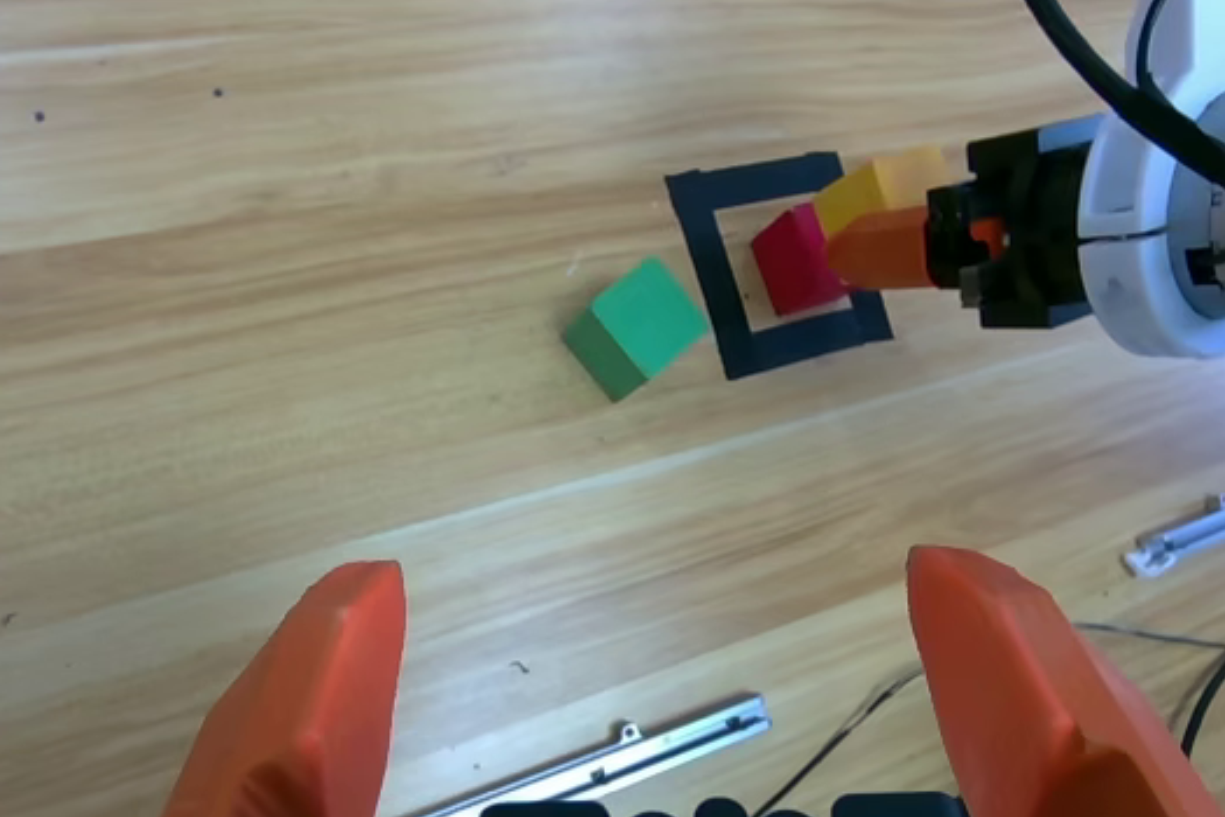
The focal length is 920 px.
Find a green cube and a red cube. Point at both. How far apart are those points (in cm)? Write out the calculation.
Green cube: pixel (642, 320), depth: about 38.2 cm
Red cube: pixel (799, 274), depth: about 42.5 cm
Offset in the image plane: about 8.1 cm
Depth offset = 42.5 - 38.2 = 4.3 cm
Distance = sqrt(offset in the image plane^2 + depth offset^2) = sqrt(8.1^2 + 4.3^2) = 9.2 cm
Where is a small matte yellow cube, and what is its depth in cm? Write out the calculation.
Location: (897, 180)
Opposite edges: (815, 211), (947, 163)
Size in the image = sqrt((947 - 815)^2 + (211 - 163)^2) = 140 px
Real size: about 5.4 cm
Depth = focal length * real size / size in the image = 920 * 5.4 / 140 = 35.5 cm
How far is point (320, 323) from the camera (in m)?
0.378
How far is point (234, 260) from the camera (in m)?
0.370
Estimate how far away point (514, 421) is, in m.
0.401
